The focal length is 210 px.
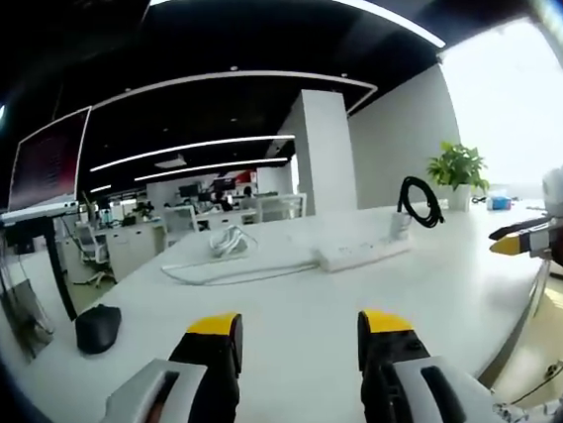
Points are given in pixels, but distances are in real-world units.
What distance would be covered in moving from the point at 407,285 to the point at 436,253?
6.17 inches

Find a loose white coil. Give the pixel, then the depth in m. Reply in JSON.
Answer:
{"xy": [228, 245], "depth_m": 0.503}

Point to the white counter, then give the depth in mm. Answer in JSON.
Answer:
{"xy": [295, 325], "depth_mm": 195}

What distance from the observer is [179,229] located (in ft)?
7.48

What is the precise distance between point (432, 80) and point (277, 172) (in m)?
3.83

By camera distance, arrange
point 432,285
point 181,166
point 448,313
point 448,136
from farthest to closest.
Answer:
point 181,166
point 448,136
point 432,285
point 448,313

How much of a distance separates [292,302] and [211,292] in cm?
13.3

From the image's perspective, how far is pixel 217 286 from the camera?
31.8 cm

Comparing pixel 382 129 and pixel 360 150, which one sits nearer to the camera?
pixel 382 129

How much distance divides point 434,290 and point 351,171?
3406 millimetres

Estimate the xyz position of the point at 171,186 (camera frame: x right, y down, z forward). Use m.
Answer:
(-2.800, -0.640, 4.792)

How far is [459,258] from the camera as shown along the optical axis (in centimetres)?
26.2

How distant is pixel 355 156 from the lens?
3781 millimetres

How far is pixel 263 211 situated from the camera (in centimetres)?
181.5

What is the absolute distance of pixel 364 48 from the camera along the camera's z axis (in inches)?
77.21

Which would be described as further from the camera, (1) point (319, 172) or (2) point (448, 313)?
(1) point (319, 172)

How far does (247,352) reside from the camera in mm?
158

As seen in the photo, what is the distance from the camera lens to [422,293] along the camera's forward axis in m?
0.20

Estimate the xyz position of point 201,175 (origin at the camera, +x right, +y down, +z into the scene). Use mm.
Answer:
(-2026, -901, 4972)
